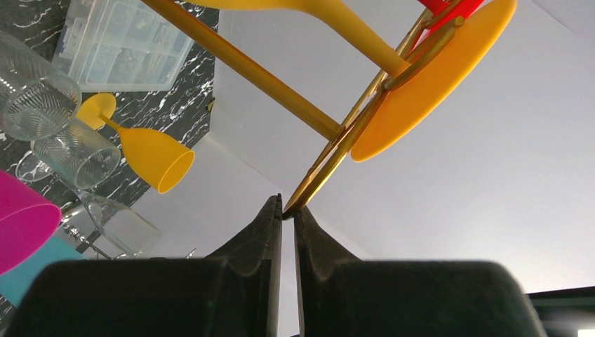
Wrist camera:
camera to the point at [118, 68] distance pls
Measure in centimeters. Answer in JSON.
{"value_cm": 40.8}
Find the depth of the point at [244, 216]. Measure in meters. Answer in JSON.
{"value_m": 0.951}
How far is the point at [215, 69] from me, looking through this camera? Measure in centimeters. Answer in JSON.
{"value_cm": 76.0}
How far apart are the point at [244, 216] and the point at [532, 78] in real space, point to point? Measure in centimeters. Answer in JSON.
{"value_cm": 76.9}
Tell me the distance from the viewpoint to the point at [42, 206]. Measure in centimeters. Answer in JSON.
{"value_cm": 26.7}
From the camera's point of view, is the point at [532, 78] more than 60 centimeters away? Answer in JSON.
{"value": false}
